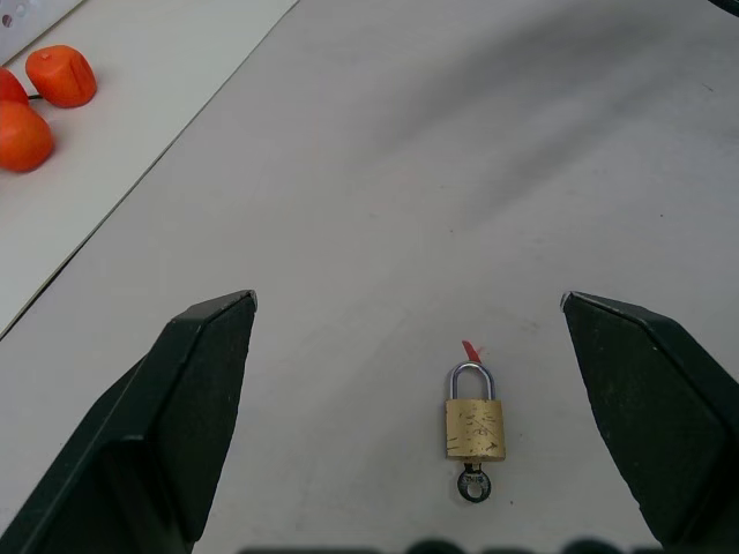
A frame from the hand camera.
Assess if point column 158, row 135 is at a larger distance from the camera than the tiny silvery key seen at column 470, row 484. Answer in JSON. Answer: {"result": true}
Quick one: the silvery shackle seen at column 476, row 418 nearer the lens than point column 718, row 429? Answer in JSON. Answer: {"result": false}
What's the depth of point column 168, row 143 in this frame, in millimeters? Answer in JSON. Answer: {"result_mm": 294}
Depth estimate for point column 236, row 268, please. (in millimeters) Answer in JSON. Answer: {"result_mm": 234}
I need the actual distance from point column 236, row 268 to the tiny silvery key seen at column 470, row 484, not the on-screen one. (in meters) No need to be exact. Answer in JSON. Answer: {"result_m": 0.15}
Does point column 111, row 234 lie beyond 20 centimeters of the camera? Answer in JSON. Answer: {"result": true}
